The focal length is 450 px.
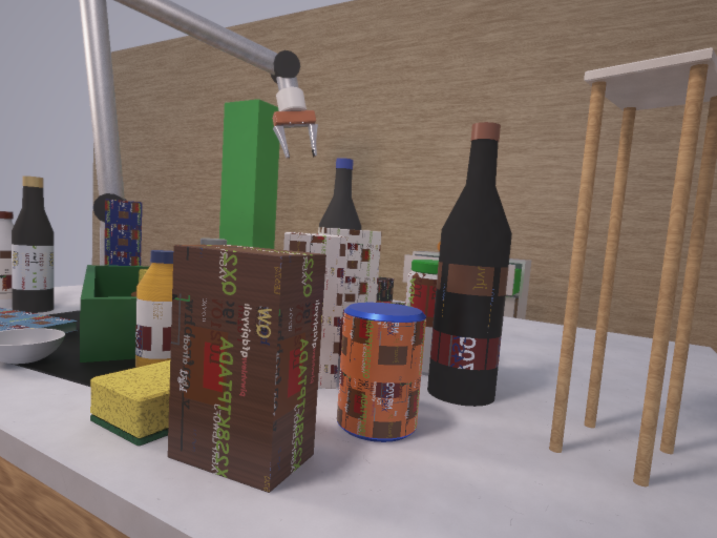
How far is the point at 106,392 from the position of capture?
368mm

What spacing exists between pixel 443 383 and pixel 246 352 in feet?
0.868

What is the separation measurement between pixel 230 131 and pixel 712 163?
2.366 metres

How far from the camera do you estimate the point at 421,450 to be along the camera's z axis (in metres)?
0.376

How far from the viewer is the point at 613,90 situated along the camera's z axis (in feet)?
1.263

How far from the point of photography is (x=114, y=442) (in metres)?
0.351

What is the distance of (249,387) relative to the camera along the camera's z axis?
301 millimetres

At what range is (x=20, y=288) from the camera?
76.2cm

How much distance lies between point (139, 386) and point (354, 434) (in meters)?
0.184

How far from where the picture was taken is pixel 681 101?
15.73 inches

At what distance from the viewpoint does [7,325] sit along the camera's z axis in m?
0.612

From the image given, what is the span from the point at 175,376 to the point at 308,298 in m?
0.112

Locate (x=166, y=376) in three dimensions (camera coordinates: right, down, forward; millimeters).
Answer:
(-170, 95, 398)

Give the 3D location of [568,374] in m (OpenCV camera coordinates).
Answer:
(0.178, 0.090, 0.384)

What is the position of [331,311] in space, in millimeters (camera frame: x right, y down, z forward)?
(-30, 47, 499)

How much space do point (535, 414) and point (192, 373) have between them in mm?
350

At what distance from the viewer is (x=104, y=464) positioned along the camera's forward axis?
0.319 m
